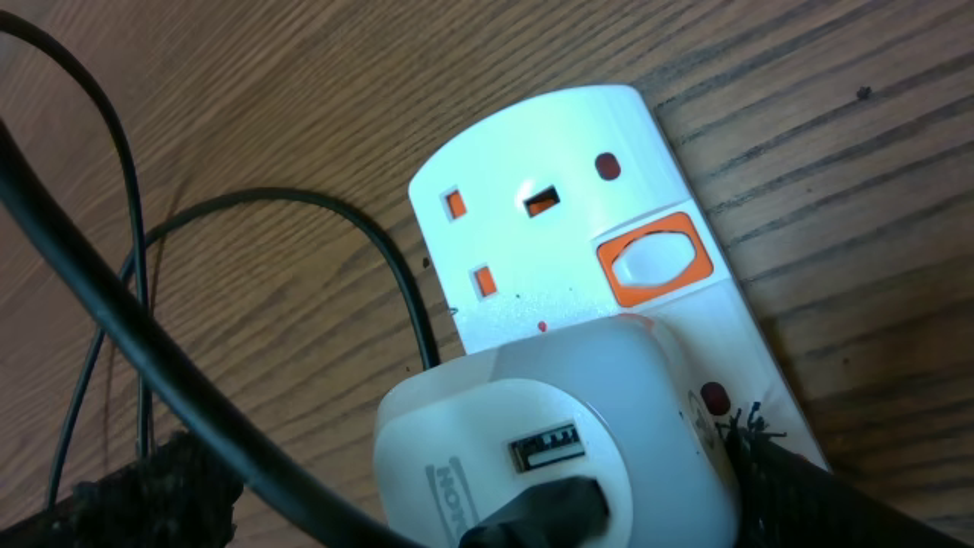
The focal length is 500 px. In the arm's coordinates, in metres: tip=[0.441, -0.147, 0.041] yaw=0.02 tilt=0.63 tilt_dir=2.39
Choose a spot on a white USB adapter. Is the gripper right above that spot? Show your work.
White USB adapter: pixel (502, 434)
Spot straight below the gripper: (481, 453)
Error right in the picture ≈ 0.007 m
Error up in the picture ≈ 0.007 m
Picture right, in the arm's axes = (cos(yaw), sin(yaw)) = (cos(0.02), sin(0.02)) = (1.000, 0.020)
Picture up, in the arm's axes = (-sin(yaw), cos(yaw)) = (-0.020, 1.000)
Move = error right * picture right + error up * picture up = 0.007 * (1.000, 0.020) + 0.007 * (-0.020, 1.000) = (0.007, 0.007) m
New position = tip + move = (0.441, -0.147) + (0.007, 0.007) = (0.448, -0.140) m
Distance to move = sqrt(0.007^2 + 0.007^2) = 0.010 m
Lined up (within 0.02 m)? 0.010 < 0.02, so yes
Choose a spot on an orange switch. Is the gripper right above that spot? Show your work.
Orange switch: pixel (655, 259)
Spot straight below the gripper: (481, 453)
Error right in the picture ≈ 0.027 m
Error up in the picture ≈ 0.038 m
Picture right, in the arm's axes = (cos(yaw), sin(yaw)) = (cos(0.02), sin(0.02)) = (1.000, 0.020)
Picture up, in the arm's axes = (-sin(yaw), cos(yaw)) = (-0.020, 1.000)
Move = error right * picture right + error up * picture up = 0.027 * (1.000, 0.020) + 0.038 * (-0.020, 1.000) = (0.026, 0.039) m
New position = tip + move = (0.441, -0.147) + (0.026, 0.039) = (0.467, -0.108) m
Distance to move = sqrt(0.026^2 + 0.039^2) = 0.047 m
Lined up (within 0.02 m)? 0.047 >= 0.02, so no
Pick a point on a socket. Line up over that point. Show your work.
Socket: pixel (548, 169)
Spot straight below the gripper: (481, 453)
Error right in the picture ≈ 0.003 m
Error up in the picture ≈ 0.059 m
Picture right, in the arm's axes = (cos(yaw), sin(yaw)) = (cos(0.02), sin(0.02)) = (1.000, 0.020)
Picture up, in the arm's axes = (-sin(yaw), cos(yaw)) = (-0.020, 1.000)
Move = error right * picture right + error up * picture up = 0.003 * (1.000, 0.020) + 0.059 * (-0.020, 1.000) = (0.002, 0.059) m
New position = tip + move = (0.441, -0.147) + (0.002, 0.059) = (0.443, -0.088) m
Distance to move = sqrt(0.002^2 + 0.059^2) = 0.059 m
Already lined up (within 0.02 m)? 0.059 >= 0.02, so no
